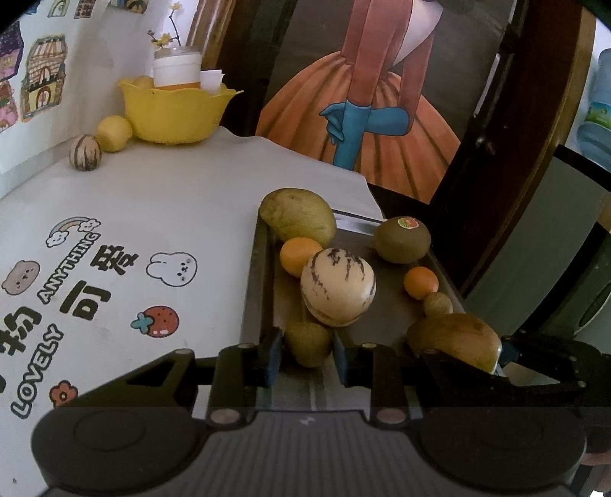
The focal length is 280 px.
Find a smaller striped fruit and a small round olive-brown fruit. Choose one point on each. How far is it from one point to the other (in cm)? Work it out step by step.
Smaller striped fruit: at (86, 152), depth ≈ 24.9 cm
Small round olive-brown fruit: at (401, 240), depth ≈ 27.0 cm
Gap in the image plane ≈ 38.5 cm
Depth gap = 27.0 − 24.9 = 2.1 cm
Distance = √(gap in the image plane² + depth gap²) = √(38.5² + 2.1²) = 38.6 cm
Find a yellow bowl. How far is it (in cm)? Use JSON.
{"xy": [187, 114], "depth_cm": 34.6}
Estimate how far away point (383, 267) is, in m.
0.288
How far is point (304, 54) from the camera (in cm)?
59.4
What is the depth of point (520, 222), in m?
0.615
